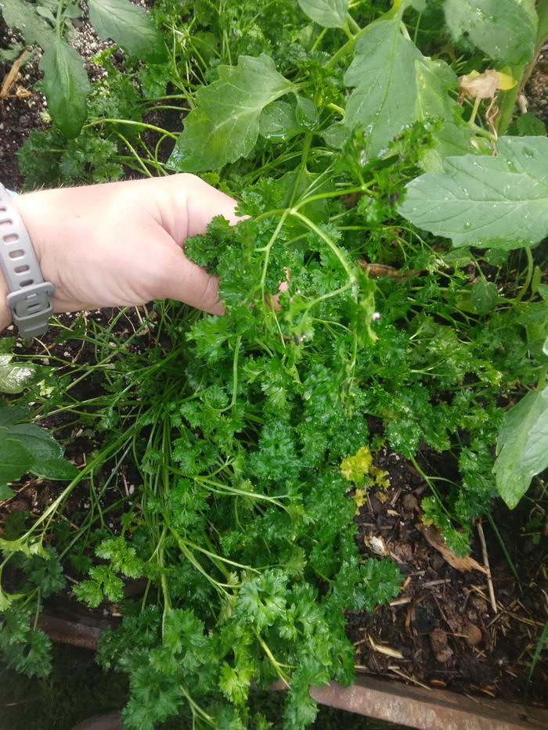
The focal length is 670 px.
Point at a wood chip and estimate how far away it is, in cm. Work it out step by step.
Location: (447, 550)
Edge pixels: (416, 524), (484, 572)
Size in the image = √((484 - 416)² + (572 - 524)²) = 83 px
Real size ≈ 6.7 cm
Distance from the camera = focal length · real size / size in the image = 670 · 6.7 / 83 = 54.1 cm
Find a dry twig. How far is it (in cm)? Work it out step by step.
Location: (487, 568)
Edge pixels: (478, 522), (495, 613)
Size in the image = √((495 - 478)² + (613 - 522)²) = 93 px
Real size ≈ 7.5 cm
Distance from the camera = focal length · real size / size in the image = 670 · 7.5 / 93 = 54.0 cm
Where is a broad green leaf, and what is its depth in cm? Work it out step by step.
Location: (382, 84)
Edge pixels: (374, 156), (388, 20)
Size in the image = √((388 - 374)² + (156 - 20)²) = 137 px
Real size ≈ 7.7 cm
Distance from the camera = focal length · real size / size in the image = 670 · 7.7 / 137 = 37.7 cm
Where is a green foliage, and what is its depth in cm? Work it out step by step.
Location: (228, 115)
Edge pixels: (183, 170), (272, 62)
Size in the image = √((272 - 183)² + (170 - 62)²) = 140 px
Real size ≈ 9.0 cm
Distance from the camera = focal length · real size / size in the image = 670 · 9.0 / 140 = 43.1 cm
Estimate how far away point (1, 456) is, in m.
0.370
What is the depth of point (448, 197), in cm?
34.6
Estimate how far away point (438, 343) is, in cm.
45.2
